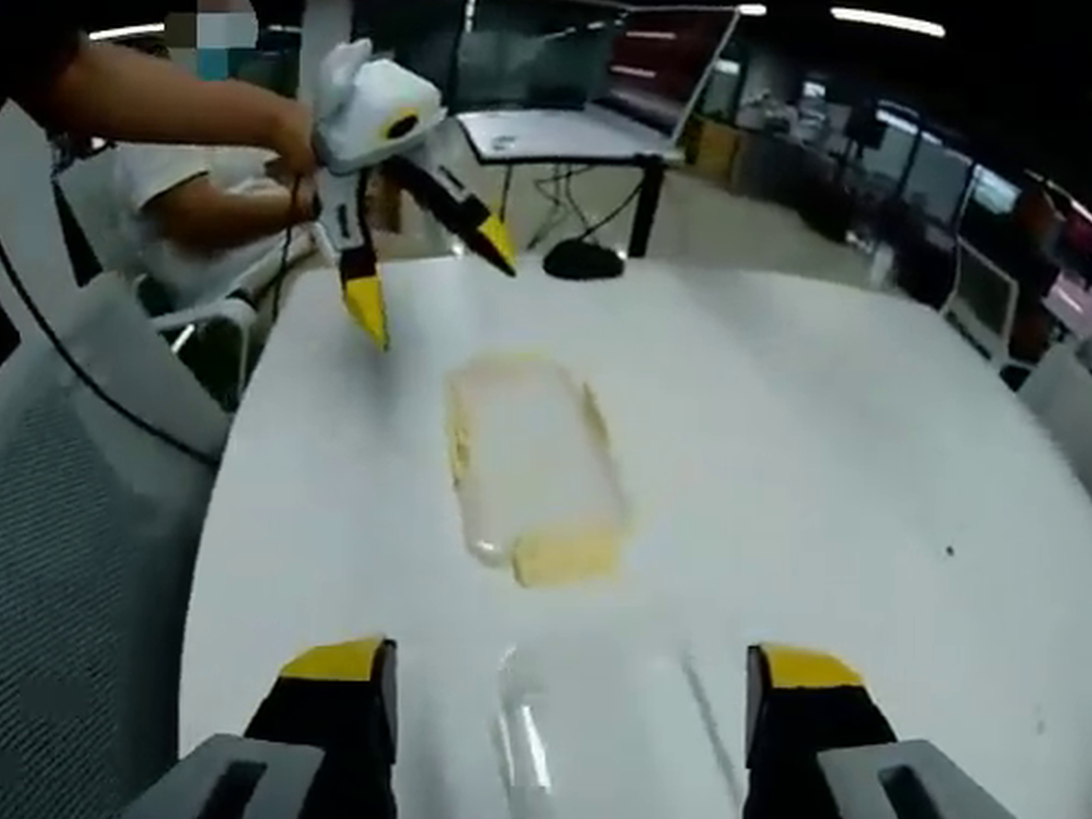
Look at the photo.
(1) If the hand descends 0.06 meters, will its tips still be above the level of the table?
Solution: Yes.
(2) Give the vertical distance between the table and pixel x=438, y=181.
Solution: About 0.157 meters.
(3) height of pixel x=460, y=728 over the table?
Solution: About 0.000 meters.
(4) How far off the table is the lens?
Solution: About 0.241 meters.
